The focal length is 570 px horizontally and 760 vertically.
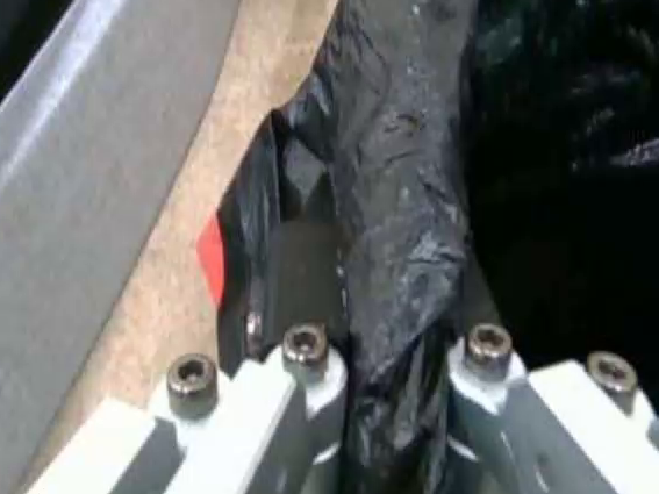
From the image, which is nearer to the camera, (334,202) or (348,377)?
(348,377)

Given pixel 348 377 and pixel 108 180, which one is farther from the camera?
pixel 108 180

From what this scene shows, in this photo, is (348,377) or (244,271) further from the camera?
(244,271)

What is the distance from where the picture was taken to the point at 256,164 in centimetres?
13.7

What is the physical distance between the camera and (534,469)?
82 millimetres

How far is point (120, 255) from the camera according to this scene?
1.818 ft

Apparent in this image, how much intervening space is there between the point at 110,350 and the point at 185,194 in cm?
15.2

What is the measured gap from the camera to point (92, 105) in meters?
0.488

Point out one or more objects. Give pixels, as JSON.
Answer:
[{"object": "wrinkly black bag", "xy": [634, 63]}]

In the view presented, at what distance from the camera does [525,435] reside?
8.2 centimetres

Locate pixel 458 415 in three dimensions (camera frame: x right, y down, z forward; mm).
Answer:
(21, 20, 92)

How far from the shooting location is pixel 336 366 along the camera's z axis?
0.093m

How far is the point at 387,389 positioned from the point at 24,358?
45.9 centimetres

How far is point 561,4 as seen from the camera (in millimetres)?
166

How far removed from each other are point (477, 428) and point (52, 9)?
1.682 ft

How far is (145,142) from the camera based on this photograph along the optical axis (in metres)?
0.567

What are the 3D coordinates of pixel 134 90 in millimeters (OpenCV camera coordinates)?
(-190, -115, 538)

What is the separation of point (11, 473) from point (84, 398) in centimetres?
7.4
